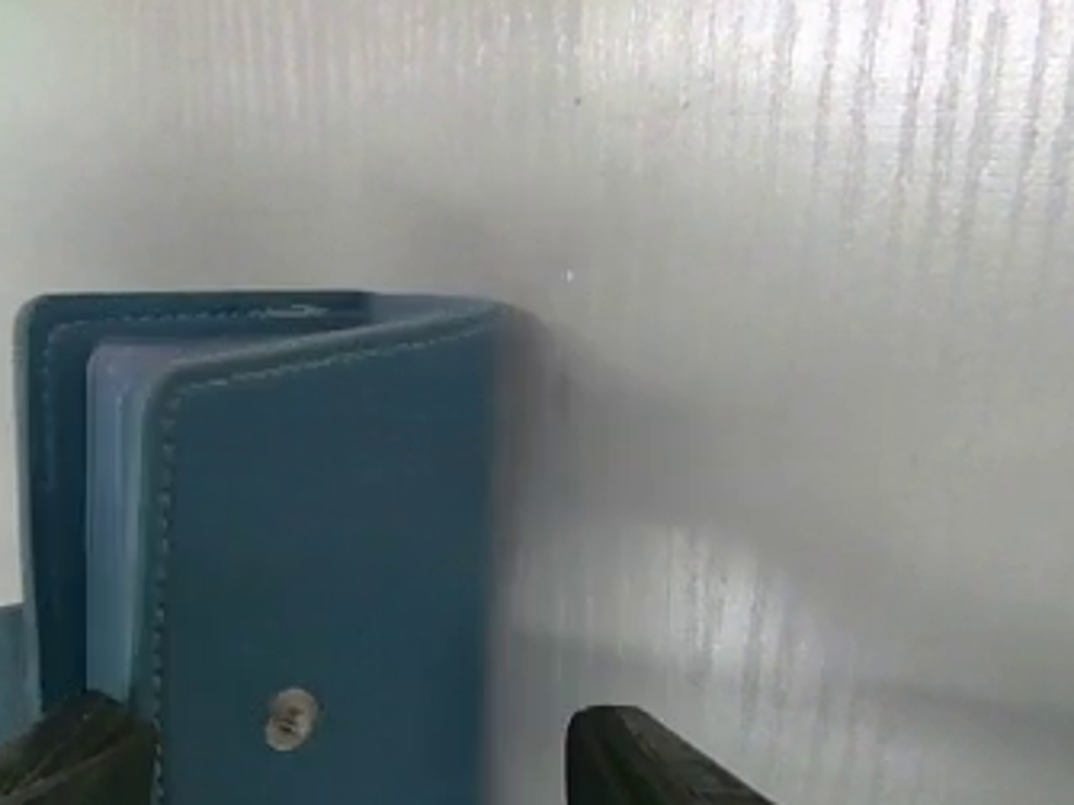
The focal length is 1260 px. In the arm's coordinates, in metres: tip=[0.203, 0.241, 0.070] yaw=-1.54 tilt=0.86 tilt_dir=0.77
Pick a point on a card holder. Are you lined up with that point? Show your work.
Card holder: at (318, 675)
Going straight down, the gripper lands at: (611, 600)
Error right in the picture ~ -0.020 m
Error up in the picture ~ -0.003 m
Picture right, in the arm's axes = (cos(yaw), sin(yaw)) = (cos(-1.54), sin(-1.54)) = (0.031, -1.000)
Picture up, in the arm's axes = (-sin(yaw), cos(yaw)) = (1.000, 0.031)
Move = error right * picture right + error up * picture up = -0.020 * (0.031, -1.000) + (-0.003) * (1.000, 0.031) = (-0.004, 0.020) m
New position = tip + move = (0.203, 0.241) + (-0.004, 0.020) = (0.199, 0.261) m
Length of the move = sqrt((-0.004)**2 + 0.020**2) = 0.02040 m
Lined up (within 0.02 m)? 0.02040 >= 0.02, so no
